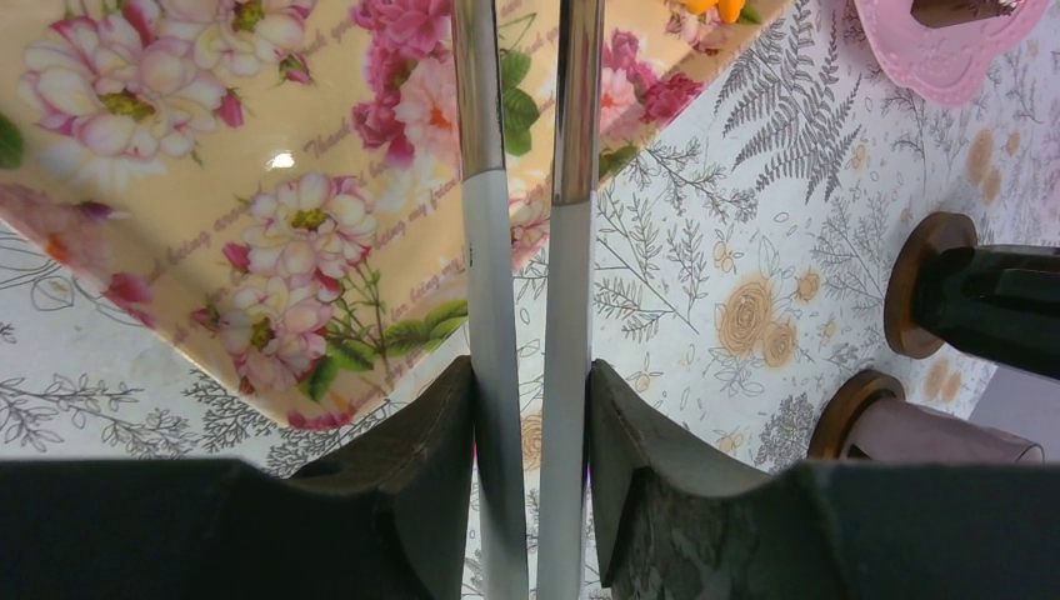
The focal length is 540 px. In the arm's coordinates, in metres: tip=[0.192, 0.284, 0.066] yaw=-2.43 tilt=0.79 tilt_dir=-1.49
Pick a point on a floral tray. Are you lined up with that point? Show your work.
Floral tray: at (230, 150)
Where the gripper would land, going straight down: (532, 372)
Error right in the picture ≈ -0.064 m
Error up in the picture ≈ 0.060 m
Picture right, in the arm's axes = (cos(yaw), sin(yaw)) = (cos(-2.43), sin(-2.43)) = (-0.757, -0.653)
Picture up, in the arm's axes = (-sin(yaw), cos(yaw)) = (0.653, -0.757)
Move = error right × picture right + error up × picture up = -0.064 × (-0.757, -0.653) + 0.060 × (0.653, -0.757) = (0.088, -0.004) m
Target = tip + move = (0.192, 0.284) + (0.088, -0.004) = (0.280, 0.280) m
Length of the move = √(0.088² + (-0.004)²) = 0.088 m
Lined up (within 0.02 m)? 0.088 ≥ 0.02, so no
